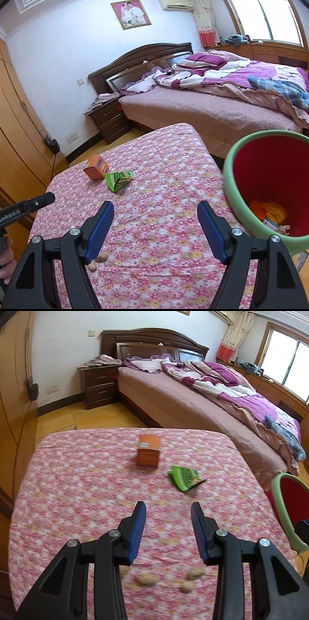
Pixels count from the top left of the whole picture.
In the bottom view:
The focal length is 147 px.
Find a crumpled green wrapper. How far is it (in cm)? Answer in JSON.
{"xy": [185, 478], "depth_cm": 28.6}
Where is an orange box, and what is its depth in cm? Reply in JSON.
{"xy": [149, 451], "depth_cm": 26.5}
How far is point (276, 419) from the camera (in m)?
1.057
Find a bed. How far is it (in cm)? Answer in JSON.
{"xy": [183, 401], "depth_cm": 92.1}
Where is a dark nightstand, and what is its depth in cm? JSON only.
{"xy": [99, 387], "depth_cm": 135.1}
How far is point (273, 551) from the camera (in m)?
0.054
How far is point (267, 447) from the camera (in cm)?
68.4
